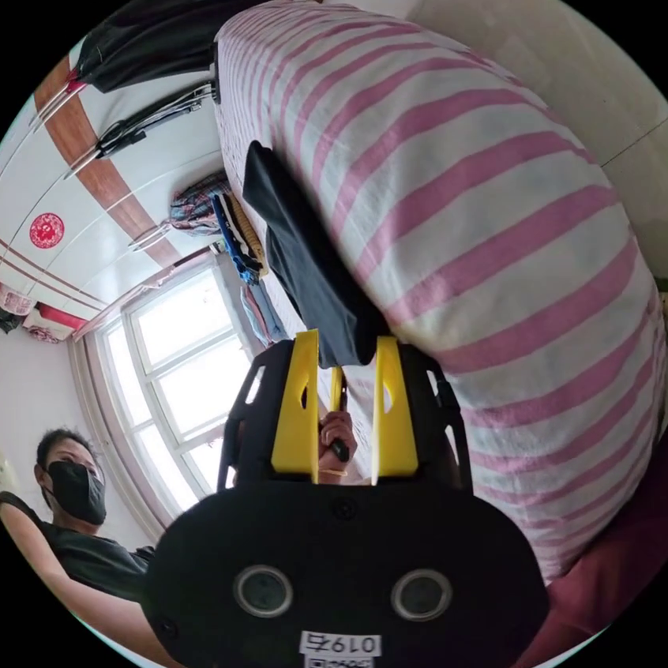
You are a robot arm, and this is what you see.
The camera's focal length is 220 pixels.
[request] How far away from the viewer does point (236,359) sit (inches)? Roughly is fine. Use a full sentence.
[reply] Looking through the camera, point (236,359) is about 98 in away.
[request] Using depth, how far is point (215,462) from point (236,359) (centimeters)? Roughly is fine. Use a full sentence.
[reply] As the crow flies, point (215,462) to point (236,359) is 129 cm.
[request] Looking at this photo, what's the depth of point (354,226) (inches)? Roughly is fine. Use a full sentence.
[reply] From the viewpoint of this photo, point (354,226) is 5 in away.
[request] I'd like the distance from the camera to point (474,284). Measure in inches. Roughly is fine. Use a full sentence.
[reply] The estimated depth of point (474,284) from the camera is 3 in.
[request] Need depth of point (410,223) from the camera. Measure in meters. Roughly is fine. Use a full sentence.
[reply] The range from the camera to point (410,223) is 0.09 m.
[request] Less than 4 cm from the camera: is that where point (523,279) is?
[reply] no
